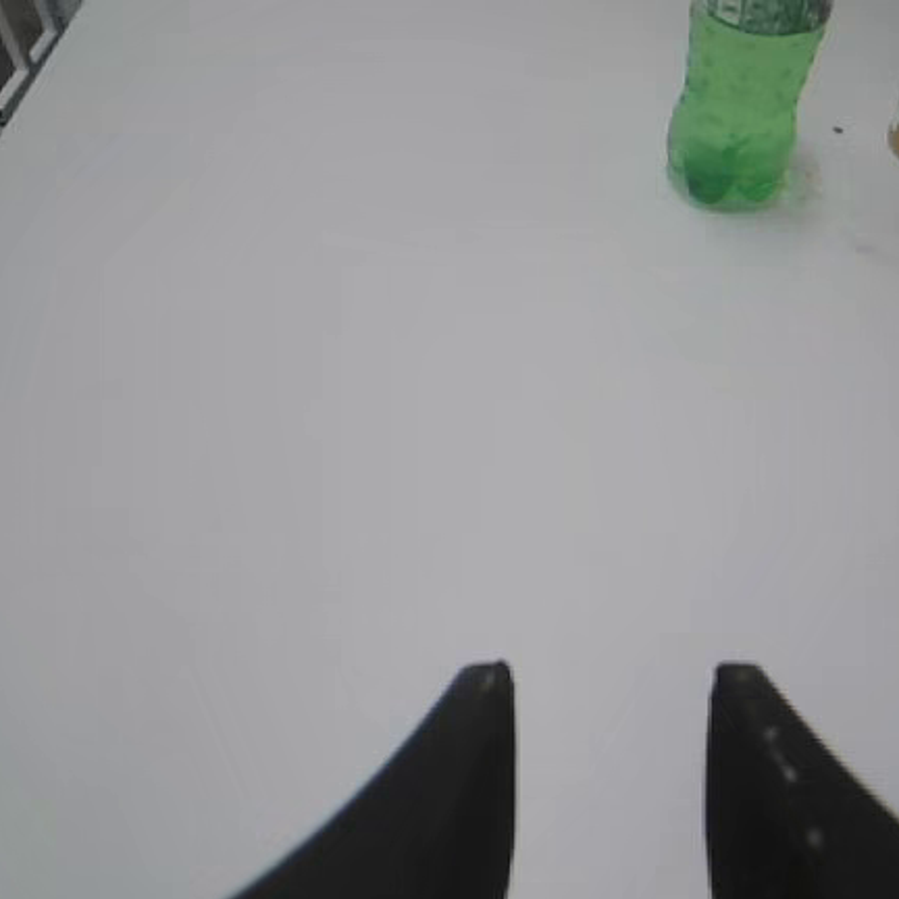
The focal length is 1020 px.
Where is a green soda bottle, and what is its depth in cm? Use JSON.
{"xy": [752, 46], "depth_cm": 40.7}
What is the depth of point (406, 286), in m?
0.43
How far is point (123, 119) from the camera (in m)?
0.49
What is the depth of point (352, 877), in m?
0.07
